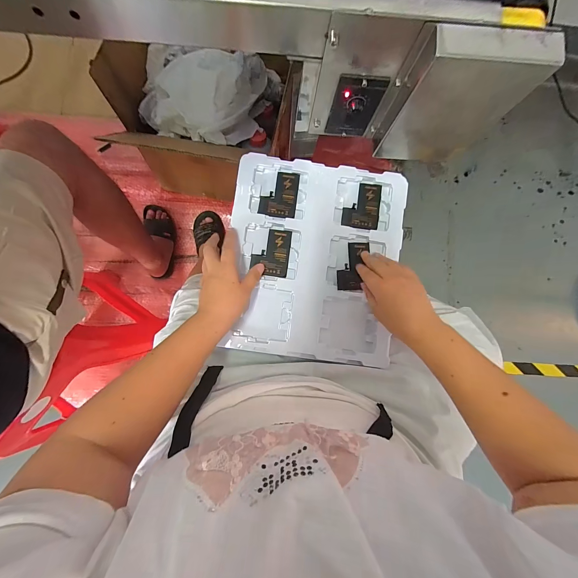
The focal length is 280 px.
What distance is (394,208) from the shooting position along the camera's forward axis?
1.519 ft

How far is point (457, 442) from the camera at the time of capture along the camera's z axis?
1.307 feet

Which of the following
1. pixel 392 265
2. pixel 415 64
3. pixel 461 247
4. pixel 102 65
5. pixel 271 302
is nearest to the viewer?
pixel 415 64

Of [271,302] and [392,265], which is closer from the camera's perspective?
[392,265]

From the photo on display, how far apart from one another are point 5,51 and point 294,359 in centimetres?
147.5

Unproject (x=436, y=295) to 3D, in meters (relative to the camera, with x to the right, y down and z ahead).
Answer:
(0.559, 0.025, 1.068)

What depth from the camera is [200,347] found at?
0.325 m

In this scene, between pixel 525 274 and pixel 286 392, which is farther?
pixel 525 274

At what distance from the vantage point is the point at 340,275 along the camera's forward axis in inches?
17.55

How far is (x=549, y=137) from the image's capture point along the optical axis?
1.049 meters

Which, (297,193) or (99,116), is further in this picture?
(99,116)

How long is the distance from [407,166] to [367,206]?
29.03 inches

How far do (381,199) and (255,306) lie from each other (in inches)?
10.85

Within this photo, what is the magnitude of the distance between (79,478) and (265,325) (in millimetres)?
273

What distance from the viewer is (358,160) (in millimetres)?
988

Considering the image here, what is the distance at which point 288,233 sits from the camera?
0.452 metres

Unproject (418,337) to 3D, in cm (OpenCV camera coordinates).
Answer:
(15.8, 6.0, 34.2)

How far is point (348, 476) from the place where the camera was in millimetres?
199

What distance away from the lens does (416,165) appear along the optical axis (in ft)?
3.469

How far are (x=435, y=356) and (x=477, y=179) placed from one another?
1.064 m

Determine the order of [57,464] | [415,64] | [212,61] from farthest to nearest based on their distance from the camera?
[212,61]
[415,64]
[57,464]

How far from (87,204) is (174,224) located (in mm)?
399

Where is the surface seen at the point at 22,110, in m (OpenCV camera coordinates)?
(-0.958, -0.639, 0.969)
